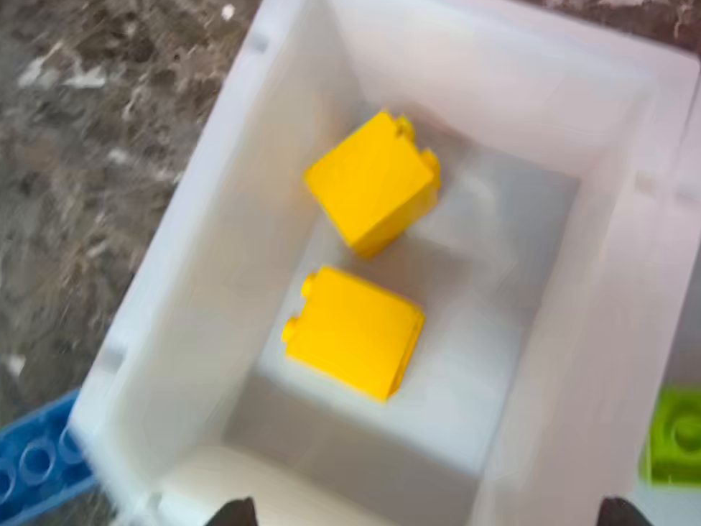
Q1. Suppose wrapping paper unrolled sideways across the frame reached the blue brick at (21, 471) first and the yellow lego at (352, 333) second. Which edge, right or left, did it start at?
A1. Left.

Q2. To stop the yellow lego at (352, 333) from being pushed sideways into the blue brick at (21, 471), which side of the yellow lego at (352, 333) should a stopper go on, right or left, as the camera sees it?
A2. Left.

